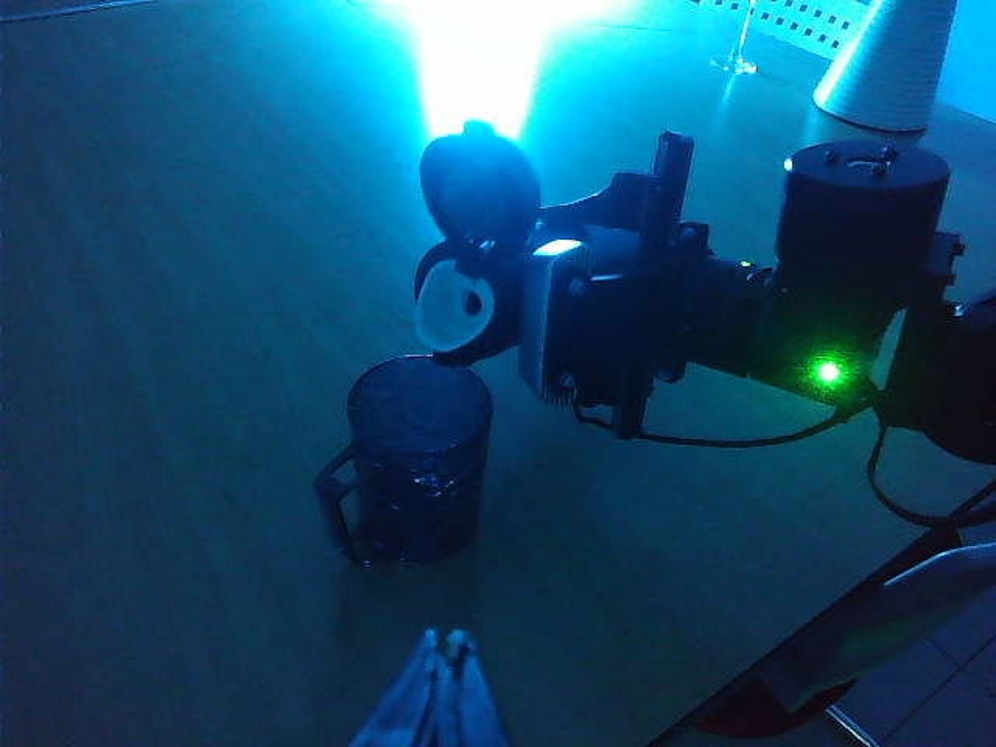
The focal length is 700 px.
How far to go forward till I'm level with the flip lid at (480, 187)? 25.8 centimetres
left or right of the gripper, the cup at (417, 475)? left
If the end effector travels 10 centimetres straight along where it's pointed, does it stop short of the cup at (417, 475)? (Y/N) Y
